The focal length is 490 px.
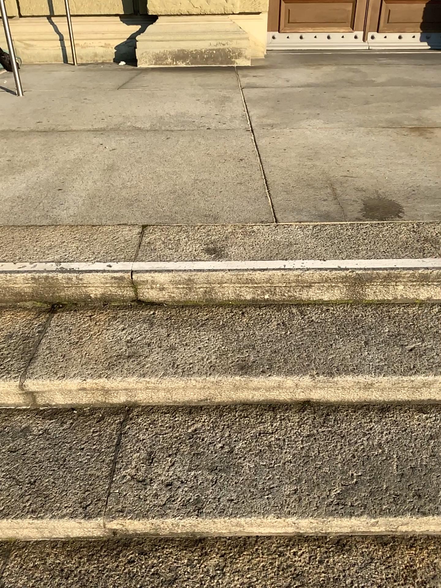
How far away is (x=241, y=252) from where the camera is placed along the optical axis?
154 centimetres

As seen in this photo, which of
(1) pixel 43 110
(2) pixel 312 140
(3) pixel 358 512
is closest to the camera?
(3) pixel 358 512

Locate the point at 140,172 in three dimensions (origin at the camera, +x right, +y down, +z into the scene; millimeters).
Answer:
(-364, -529, 2236)

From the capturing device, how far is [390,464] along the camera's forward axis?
1.19 metres

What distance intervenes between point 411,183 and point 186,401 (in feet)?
4.50

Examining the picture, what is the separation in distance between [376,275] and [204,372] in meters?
0.62

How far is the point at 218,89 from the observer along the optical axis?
4129 mm

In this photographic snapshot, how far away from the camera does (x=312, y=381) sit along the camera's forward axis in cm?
131

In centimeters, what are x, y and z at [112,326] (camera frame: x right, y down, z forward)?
(-32, 12, 146)

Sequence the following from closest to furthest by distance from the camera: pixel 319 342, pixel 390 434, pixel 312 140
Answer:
pixel 390 434
pixel 319 342
pixel 312 140

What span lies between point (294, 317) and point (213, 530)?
25.0 inches

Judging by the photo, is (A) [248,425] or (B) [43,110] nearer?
(A) [248,425]

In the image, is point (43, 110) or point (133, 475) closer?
point (133, 475)

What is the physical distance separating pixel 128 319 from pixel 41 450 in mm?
438

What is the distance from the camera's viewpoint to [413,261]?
1478 mm

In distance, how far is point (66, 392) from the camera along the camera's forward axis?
1.36 m

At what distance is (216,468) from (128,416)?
0.99ft

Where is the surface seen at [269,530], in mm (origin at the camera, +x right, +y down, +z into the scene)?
(118, 584, 1172)

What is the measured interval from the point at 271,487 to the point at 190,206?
43.1 inches

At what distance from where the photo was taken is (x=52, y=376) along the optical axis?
130cm

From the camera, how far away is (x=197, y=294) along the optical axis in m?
1.53

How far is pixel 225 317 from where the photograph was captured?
1491mm
